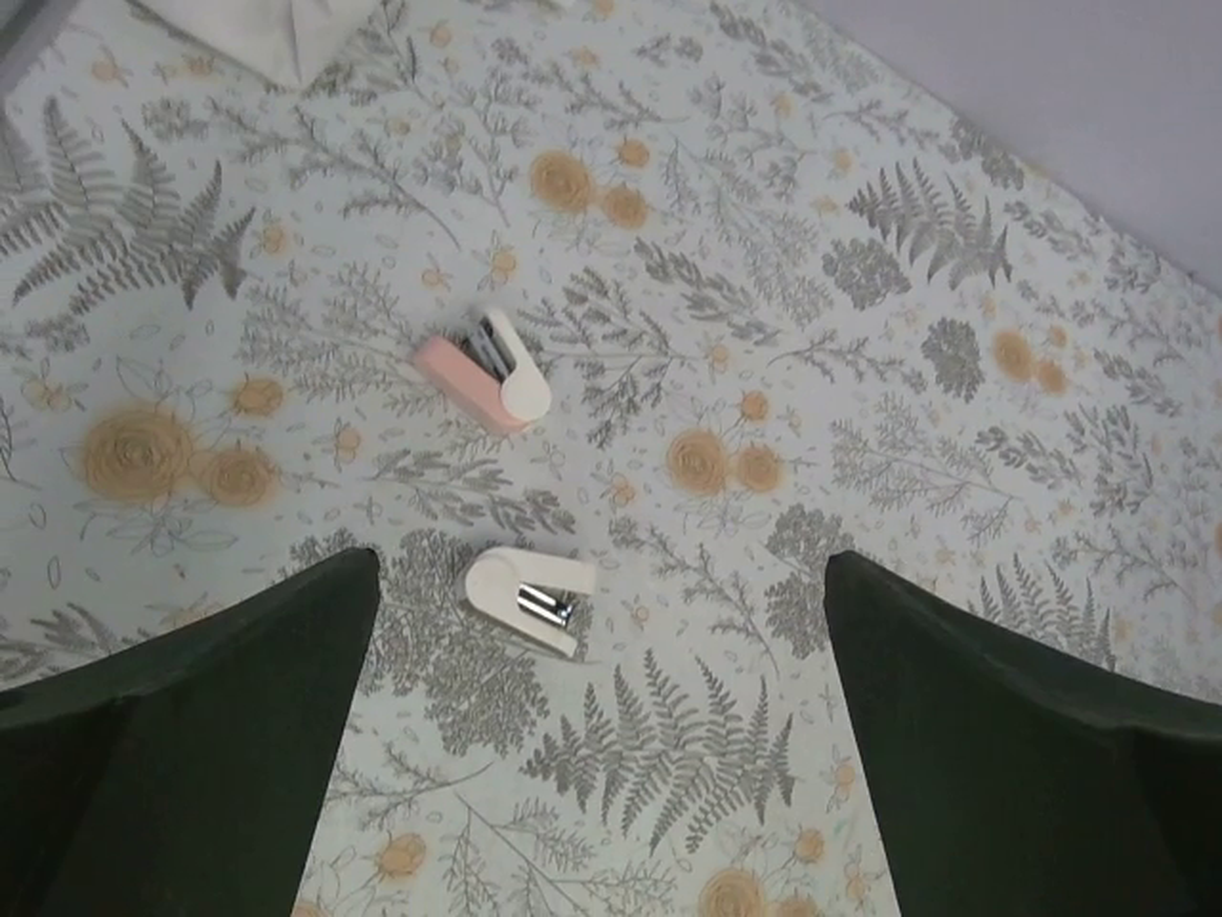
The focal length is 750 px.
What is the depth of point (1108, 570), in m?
0.543
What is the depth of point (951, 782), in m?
0.094
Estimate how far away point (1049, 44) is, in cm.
52.1
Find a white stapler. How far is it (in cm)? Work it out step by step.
Position in the image: (520, 587)
Opposite edges: (464, 575), (572, 608)
Size in the image = sqrt((572 - 464)^2 + (608 - 575)^2) = 113 px
True size: about 5.6 cm
Distance from the camera = focal length * true size / size in the image = 750 * 5.6 / 113 = 37.2 cm
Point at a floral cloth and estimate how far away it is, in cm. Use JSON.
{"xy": [825, 325], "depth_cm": 48.8}
